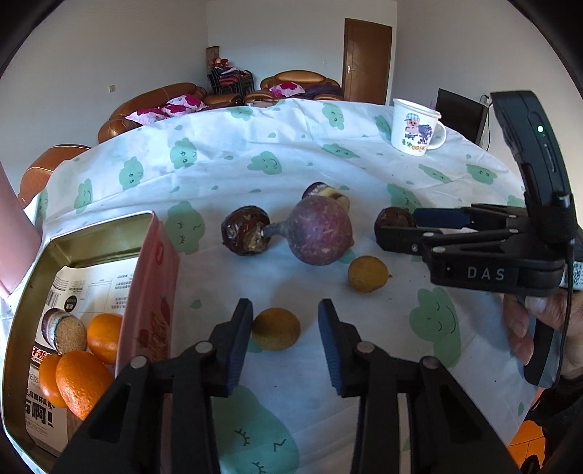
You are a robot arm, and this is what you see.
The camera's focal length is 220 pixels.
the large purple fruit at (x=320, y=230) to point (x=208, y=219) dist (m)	0.118
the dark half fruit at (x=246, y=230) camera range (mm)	155
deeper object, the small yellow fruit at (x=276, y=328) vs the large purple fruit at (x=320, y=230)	large purple fruit
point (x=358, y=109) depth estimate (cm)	38.4
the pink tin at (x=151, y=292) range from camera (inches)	4.5
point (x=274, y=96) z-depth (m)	2.758
